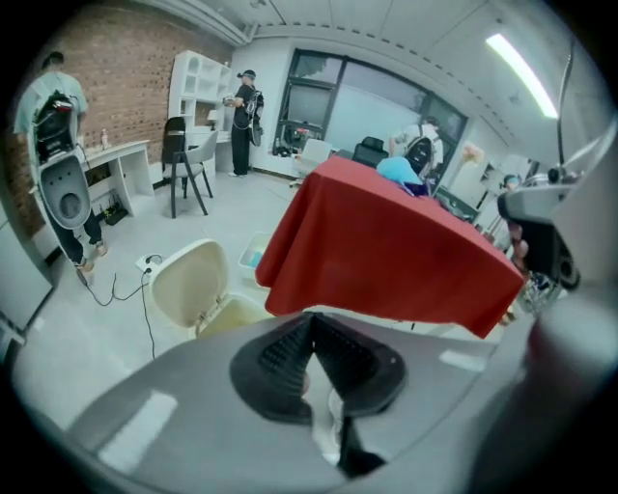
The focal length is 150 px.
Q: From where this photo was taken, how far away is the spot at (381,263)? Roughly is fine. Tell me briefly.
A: Somewhere near 27 cm.
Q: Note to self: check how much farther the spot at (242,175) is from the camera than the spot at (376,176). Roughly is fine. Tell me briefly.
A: About 191 cm.
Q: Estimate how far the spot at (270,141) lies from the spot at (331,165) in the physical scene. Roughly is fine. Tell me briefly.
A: Close to 283 cm.
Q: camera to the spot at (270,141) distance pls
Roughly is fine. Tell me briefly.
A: Maybe 242 cm.
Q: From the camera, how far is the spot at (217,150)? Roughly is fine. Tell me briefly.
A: Roughly 218 cm.
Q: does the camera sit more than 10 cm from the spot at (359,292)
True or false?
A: true
